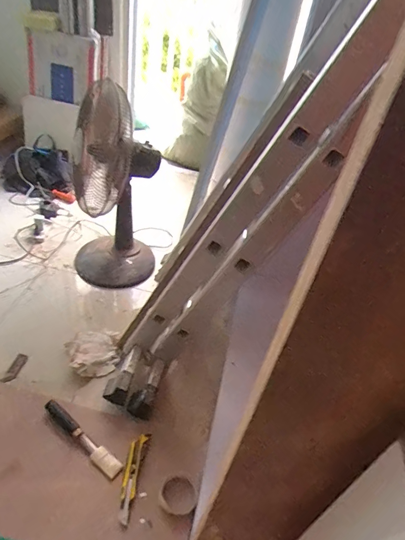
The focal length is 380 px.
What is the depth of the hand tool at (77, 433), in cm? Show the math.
Edge pixels: (46, 403), (118, 474)
Actual span across the line of sight ≈ 23.9 cm
Span in the image = √((118 − 46)² + (474 − 403)²) = 101 px
Depth = focal length × actual span / span in the image = 380 × 23.9 / 101 = 89.9 cm
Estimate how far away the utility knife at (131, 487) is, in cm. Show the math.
Edge pixels: (143, 434), (120, 525)
Actual span across the line of sight ≈ 21.2 cm
Span in the image = √((143 − 120)² + (525 − 434)²) = 94 px
Depth = focal length × actual span / span in the image = 380 × 21.2 / 94 = 85.7 cm
